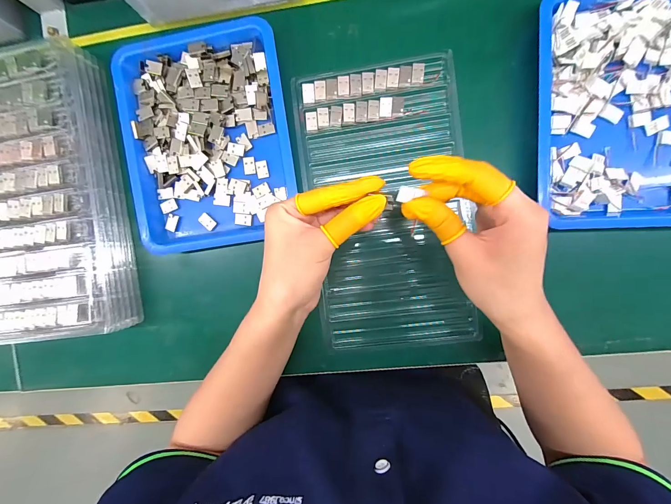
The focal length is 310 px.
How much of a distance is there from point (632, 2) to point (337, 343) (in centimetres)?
41.8

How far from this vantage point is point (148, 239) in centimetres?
32.7

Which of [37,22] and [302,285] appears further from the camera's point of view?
[37,22]

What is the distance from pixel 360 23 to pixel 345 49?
0.094 feet

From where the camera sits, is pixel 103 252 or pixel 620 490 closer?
pixel 620 490

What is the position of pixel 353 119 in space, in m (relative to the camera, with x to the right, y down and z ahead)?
(0.019, -0.136, 0.316)

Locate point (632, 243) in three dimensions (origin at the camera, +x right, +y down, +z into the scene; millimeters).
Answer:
(361, -11, 375)

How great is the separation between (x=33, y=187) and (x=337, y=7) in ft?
1.177

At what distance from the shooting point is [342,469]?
0.206 meters

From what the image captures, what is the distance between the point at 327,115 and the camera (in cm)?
31.7

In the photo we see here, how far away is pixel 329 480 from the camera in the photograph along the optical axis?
0.199 meters

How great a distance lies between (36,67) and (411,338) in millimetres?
467

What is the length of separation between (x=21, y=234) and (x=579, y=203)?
21.77 inches

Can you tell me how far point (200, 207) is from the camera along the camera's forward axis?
1.107 feet

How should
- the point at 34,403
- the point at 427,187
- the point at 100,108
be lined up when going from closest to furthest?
the point at 427,187 → the point at 100,108 → the point at 34,403

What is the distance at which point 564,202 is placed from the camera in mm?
301

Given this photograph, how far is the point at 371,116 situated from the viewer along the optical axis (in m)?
0.314

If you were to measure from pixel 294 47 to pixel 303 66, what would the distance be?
0.069 feet

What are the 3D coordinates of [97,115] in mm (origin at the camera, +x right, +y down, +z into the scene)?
(-255, -146, 330)

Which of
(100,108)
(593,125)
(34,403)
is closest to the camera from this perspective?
(593,125)

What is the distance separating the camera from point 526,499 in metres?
0.200

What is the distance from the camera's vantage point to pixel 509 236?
0.191m

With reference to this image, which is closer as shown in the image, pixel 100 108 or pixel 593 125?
pixel 593 125
